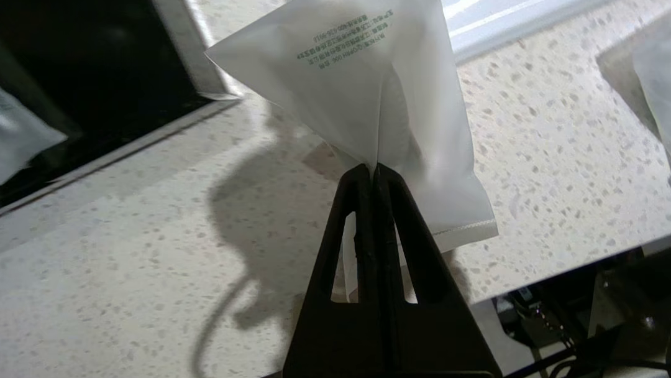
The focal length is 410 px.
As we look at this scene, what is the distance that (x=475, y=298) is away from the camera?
23.5 cm

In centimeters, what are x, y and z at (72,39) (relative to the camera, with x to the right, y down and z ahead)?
(-13.5, -7.6, 20.6)

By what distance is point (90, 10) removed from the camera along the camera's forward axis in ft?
0.669

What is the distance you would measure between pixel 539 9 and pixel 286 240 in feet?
0.592

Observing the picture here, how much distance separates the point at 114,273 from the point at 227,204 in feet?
0.271

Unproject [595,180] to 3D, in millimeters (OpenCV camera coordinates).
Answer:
(141, -5, 218)

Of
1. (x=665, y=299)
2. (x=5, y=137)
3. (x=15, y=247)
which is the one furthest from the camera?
(x=665, y=299)

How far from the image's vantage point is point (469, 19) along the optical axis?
20.8cm

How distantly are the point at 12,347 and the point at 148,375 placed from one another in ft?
0.286

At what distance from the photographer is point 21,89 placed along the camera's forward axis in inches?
8.13

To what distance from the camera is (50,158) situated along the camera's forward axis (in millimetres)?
202

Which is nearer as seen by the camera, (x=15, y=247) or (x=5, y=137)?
(x=5, y=137)

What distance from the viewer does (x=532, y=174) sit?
219 millimetres

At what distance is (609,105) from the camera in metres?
0.211

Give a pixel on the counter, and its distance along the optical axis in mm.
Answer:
(125, 232), 233 mm

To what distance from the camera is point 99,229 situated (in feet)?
0.767

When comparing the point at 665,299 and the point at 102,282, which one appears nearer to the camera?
the point at 102,282

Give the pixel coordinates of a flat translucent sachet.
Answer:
[368, 76]
